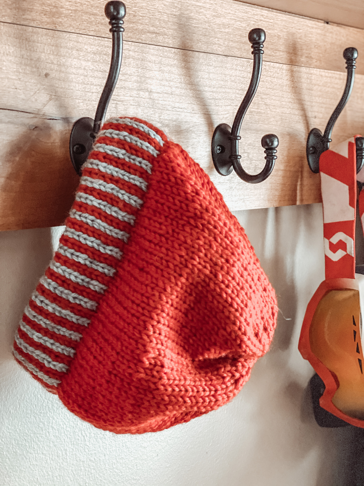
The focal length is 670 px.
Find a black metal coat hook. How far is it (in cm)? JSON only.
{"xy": [231, 135], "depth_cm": 61.5}
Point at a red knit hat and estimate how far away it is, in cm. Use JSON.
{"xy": [147, 290], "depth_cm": 47.3}
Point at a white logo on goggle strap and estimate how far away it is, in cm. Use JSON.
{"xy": [340, 251], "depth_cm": 70.2}
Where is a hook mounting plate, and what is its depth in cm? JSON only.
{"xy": [81, 142], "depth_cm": 53.4}
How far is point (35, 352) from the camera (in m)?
0.49
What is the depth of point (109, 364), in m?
0.47
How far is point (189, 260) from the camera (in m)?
0.48
